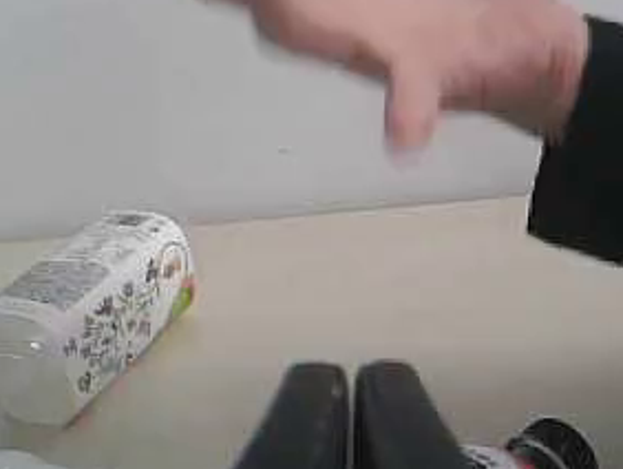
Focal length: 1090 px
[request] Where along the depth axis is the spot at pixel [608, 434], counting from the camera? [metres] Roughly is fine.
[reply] 0.48
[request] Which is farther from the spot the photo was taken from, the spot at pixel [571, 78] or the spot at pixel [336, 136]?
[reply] spot at pixel [336, 136]
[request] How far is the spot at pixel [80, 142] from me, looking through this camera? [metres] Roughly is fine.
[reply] 0.73
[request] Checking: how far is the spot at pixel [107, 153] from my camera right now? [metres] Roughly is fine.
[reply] 0.73
